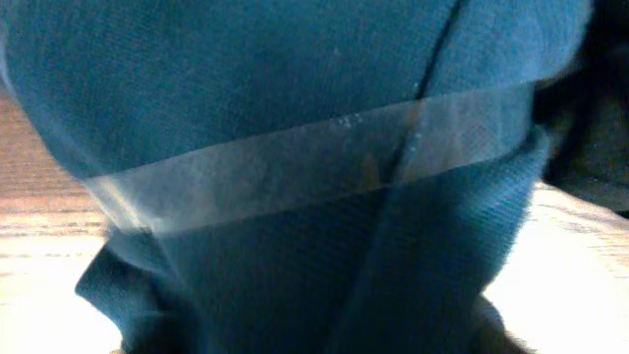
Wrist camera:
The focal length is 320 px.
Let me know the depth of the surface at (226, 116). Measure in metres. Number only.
0.067

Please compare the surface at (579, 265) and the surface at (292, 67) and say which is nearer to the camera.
surface at (292, 67)

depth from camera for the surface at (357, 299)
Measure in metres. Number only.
0.062

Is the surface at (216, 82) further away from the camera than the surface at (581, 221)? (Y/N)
N

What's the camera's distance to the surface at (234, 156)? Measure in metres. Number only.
0.066

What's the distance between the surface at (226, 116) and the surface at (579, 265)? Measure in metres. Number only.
0.146

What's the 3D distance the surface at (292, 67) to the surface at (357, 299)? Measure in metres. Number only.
0.048

